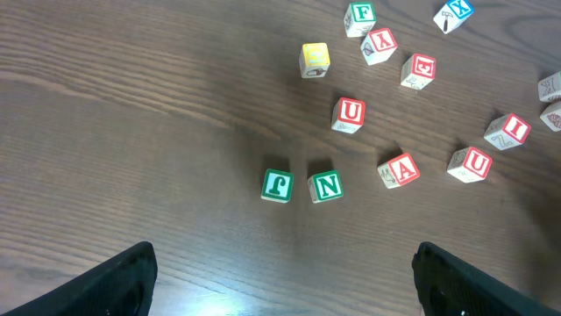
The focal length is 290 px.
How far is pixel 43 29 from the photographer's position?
35.0cm

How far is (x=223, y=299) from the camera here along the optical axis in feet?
0.99

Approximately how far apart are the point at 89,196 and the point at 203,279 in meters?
0.16

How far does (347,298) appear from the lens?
313 millimetres

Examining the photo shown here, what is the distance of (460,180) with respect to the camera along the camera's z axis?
1.168 feet

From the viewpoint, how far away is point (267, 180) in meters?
0.30

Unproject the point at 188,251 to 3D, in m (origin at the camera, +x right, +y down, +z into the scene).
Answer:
(-0.102, 0.101, 0.309)

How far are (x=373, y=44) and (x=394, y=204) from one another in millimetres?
200

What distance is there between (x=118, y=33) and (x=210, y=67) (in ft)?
0.41

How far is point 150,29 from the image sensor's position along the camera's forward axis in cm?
36.4

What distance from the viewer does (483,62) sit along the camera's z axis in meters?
0.40

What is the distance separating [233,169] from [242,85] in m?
0.11

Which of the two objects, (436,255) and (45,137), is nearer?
(436,255)

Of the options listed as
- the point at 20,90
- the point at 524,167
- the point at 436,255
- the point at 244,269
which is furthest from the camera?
the point at 524,167

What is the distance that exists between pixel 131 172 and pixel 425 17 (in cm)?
44.4

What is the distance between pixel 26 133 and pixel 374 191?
40.8cm

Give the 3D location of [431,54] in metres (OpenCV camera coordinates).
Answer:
(0.208, -0.144, 0.394)

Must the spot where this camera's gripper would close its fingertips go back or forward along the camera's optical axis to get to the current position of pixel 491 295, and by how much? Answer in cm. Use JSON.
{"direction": "back", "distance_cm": 3.4}

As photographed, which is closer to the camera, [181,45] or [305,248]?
[305,248]

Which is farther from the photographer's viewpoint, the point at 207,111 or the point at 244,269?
the point at 207,111

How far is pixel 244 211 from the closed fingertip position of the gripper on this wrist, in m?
0.23

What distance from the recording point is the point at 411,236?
335mm

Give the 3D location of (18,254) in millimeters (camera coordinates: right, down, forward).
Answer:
(-273, 100, 292)

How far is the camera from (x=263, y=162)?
338mm

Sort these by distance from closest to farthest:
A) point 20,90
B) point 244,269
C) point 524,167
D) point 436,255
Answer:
point 436,255, point 244,269, point 20,90, point 524,167

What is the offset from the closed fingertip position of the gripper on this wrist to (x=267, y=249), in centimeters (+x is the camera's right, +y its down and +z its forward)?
(-1.5, 6.7, 22.2)

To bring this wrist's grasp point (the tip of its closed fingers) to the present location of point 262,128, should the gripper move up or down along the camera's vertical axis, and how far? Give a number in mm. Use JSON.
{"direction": "up", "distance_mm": 70}
